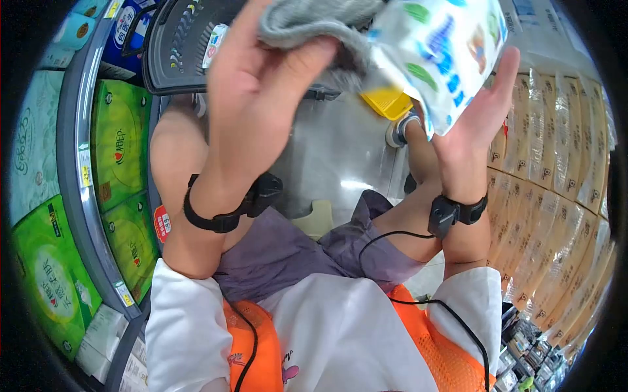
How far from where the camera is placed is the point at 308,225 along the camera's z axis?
62.5cm

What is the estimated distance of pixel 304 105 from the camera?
67.7cm

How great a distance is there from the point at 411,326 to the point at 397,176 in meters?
0.695

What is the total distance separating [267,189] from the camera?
0.221 metres

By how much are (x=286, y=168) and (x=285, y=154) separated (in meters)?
0.053

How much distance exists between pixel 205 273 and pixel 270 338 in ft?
0.445

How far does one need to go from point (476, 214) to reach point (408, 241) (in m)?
0.164

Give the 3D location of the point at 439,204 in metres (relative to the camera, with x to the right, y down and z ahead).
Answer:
(0.152, 0.011, 0.217)

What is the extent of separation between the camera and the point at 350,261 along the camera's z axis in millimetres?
447

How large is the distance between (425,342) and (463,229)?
0.581 feet

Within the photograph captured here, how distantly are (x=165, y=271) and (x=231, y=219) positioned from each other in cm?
15.3

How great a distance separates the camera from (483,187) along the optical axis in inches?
7.65

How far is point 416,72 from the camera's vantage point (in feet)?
0.304

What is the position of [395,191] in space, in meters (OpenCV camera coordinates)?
(0.355, -0.018, 0.863)

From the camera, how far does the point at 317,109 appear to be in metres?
0.687

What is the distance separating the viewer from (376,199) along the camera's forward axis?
1.961ft

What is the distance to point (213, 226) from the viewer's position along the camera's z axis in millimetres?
190

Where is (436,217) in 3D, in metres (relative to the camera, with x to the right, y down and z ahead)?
(0.144, 0.027, 0.210)
